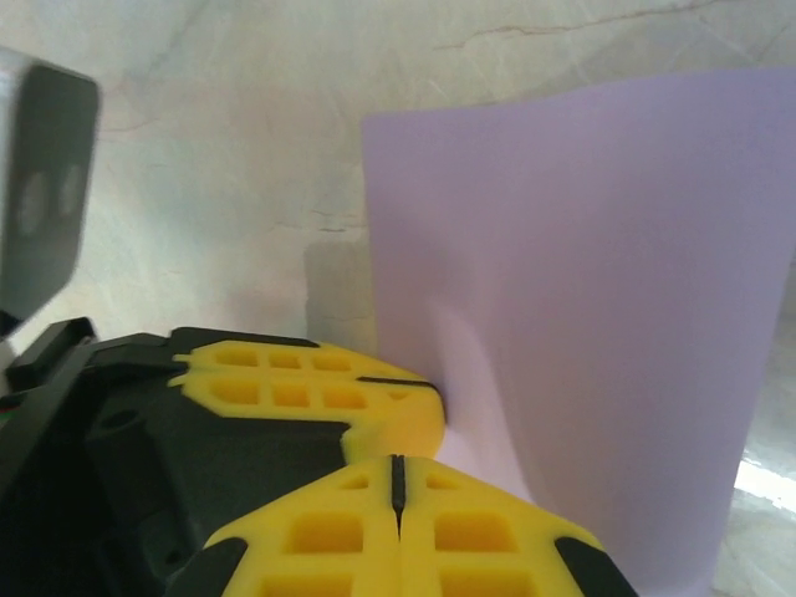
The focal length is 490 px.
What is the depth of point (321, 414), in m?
0.102
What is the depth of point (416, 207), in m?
0.118
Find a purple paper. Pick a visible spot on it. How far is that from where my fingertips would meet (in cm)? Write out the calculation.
Where the fingertips would meet: pixel (399, 484), depth ≈ 9.3 cm
Purple paper: pixel (585, 248), depth ≈ 9.7 cm
Ahead = object depth - fingertip depth = 9.7 - 9.3 = 0.4 cm
Right of the fingertips ≈ 3.7 cm
Down from the fingertips ≈ -4.5 cm
Total distance = sqrt(ahead^2 + right^2 + down^2) = sqrt(0.4^2 + 3.7^2 + (-4.5)^2) = 5.8 cm
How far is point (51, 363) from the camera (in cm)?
12.2
